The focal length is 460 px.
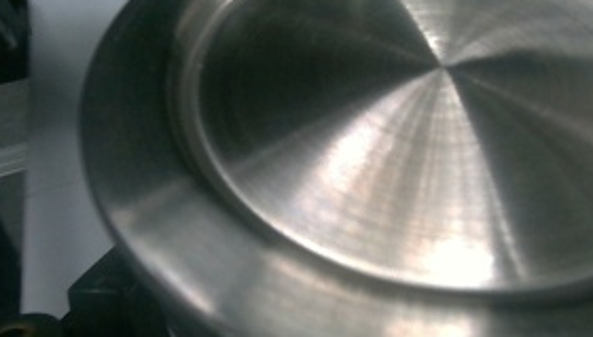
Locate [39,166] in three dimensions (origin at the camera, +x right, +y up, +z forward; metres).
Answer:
(-0.129, 0.001, 0.252)

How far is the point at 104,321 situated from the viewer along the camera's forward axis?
0.072 metres

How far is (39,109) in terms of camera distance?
0.281m

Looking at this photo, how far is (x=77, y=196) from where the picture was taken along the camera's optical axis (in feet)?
0.772

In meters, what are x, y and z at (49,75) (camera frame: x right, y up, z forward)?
(-0.147, 0.056, 0.301)

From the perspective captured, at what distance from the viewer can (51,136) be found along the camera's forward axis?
0.870 feet

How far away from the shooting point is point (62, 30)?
33.0 cm

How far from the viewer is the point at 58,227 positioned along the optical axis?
0.732ft

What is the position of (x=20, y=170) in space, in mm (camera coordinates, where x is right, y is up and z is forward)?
(-138, -2, 252)

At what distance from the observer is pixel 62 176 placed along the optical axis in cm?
24.4

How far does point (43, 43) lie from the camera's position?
0.322 metres

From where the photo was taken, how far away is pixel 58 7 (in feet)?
1.137
